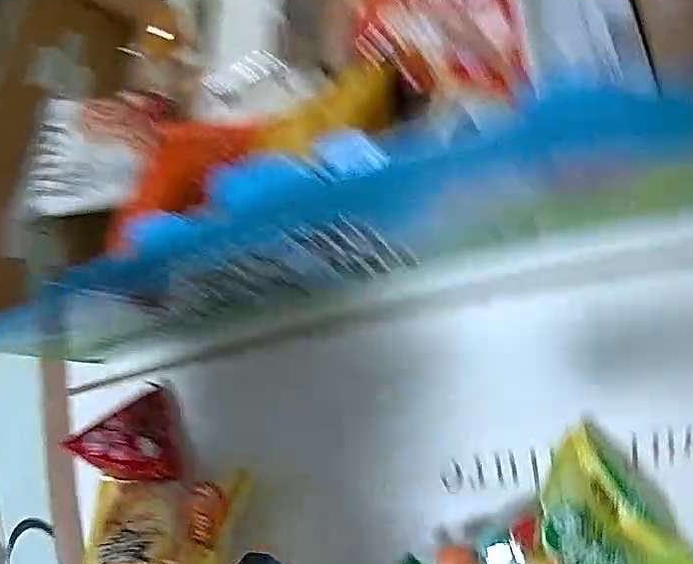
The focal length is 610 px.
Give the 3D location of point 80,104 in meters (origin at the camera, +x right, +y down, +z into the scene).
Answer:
(-0.169, -0.113, 0.346)

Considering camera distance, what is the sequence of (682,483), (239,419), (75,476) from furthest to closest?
(75,476), (239,419), (682,483)

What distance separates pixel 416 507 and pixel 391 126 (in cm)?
16.8

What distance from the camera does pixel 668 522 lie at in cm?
20.2

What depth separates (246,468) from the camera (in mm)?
298

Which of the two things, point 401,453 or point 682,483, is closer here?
point 682,483

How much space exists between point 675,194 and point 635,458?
0.106m

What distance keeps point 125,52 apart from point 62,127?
4.03 inches

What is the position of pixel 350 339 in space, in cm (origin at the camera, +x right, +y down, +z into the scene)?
(0.2, 2.6, 28.5)

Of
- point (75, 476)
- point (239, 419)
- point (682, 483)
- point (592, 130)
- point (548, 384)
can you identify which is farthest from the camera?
point (75, 476)

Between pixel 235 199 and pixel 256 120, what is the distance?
0.518ft

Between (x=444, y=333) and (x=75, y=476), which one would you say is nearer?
(x=444, y=333)

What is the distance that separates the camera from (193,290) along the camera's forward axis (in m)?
0.255

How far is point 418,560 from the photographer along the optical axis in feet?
0.808

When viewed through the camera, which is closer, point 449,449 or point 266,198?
point 266,198

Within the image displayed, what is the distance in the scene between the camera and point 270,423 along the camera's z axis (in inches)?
11.68

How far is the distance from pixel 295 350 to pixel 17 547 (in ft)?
0.994

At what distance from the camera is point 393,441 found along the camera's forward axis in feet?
0.866

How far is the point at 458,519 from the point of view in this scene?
0.243m

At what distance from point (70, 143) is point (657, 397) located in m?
0.343

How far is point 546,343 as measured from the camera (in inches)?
9.53

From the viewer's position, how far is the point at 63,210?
1.080 ft

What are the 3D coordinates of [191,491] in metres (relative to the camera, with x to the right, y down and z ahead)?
(-0.081, 0.099, 0.289)
